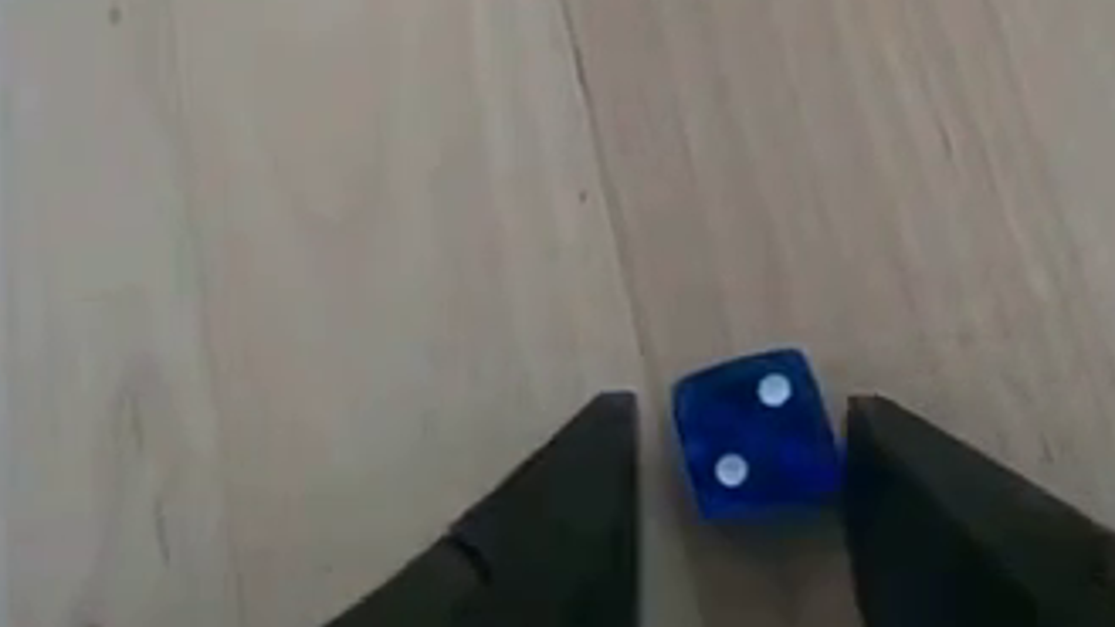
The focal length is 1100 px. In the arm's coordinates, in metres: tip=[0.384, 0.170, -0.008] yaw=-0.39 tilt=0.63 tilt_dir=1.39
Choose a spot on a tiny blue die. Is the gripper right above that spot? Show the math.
Tiny blue die: at (754, 438)
Spot straight below the gripper: (757, 443)
Offset right in the picture ≈ 0.000 m
Offset up in the picture ≈ 0.000 m
Picture right, in the arm's axes = (cos(yaw), sin(yaw)) = (cos(-0.39), sin(-0.39)) = (0.925, -0.380)
Picture up, in the arm's axes = (-sin(yaw), cos(yaw)) = (0.380, 0.925)
Move = offset right · picture right + offset up · picture up = 0.000 · (0.925, -0.380) + 0.000 · (0.380, 0.925) = (0.000, 0.000) m
New position = tip + move = (0.384, 0.170) + (0.000, 0.000) = (0.384, 0.170) m
Length of the move = √(0.000² + 0.000²) = 0.000 m
Lined up (within 0.02 m)? 0.000 < 0.02, so yes
